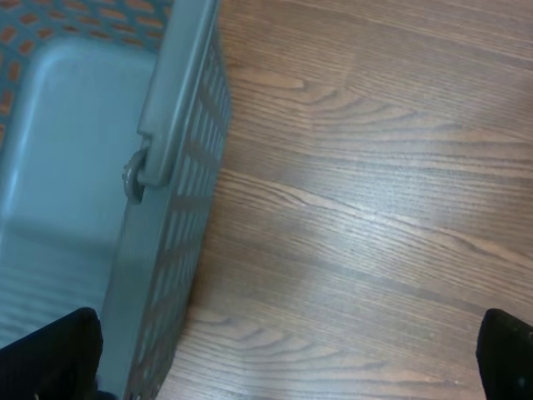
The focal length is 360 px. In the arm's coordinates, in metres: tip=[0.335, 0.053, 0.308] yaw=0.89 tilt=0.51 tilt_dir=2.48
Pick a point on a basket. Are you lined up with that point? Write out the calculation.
Basket: pixel (56, 239)
Going straight down, the gripper lands at: (285, 245)
Gap right in the image ≈ -0.265 m
Gap up in the image ≈ 0.005 m
Image right, in the arm's axes = (cos(yaw), sin(yaw)) = (cos(0.89), sin(0.89)) = (0.629, 0.777)
Image up, in the arm's axes = (-sin(yaw), cos(yaw)) = (-0.777, 0.629)
Move = gap right × image right + gap up × image up = -0.265 × (0.629, 0.777) + 0.005 × (-0.777, 0.629) = (-0.171, -0.203) m
Target = tip + move = (0.335, 0.053) + (-0.171, -0.203) = (0.164, -0.150) m
Distance to move = √((-0.171)² + (-0.203)²) = 0.265 m
Lined up (within 0.02 m)? 0.265 ≥ 0.02, so no
